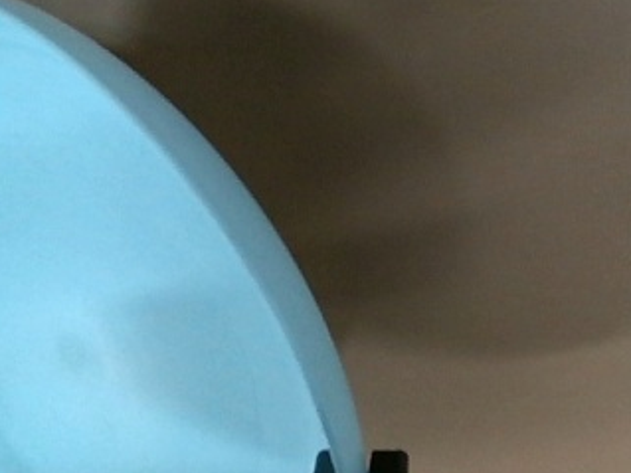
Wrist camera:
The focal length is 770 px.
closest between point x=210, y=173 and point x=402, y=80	point x=210, y=173
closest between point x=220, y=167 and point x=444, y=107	point x=220, y=167
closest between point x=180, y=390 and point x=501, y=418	point x=180, y=390
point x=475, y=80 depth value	242 mm
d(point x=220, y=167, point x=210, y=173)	5 mm
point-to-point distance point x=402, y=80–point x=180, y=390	118 mm
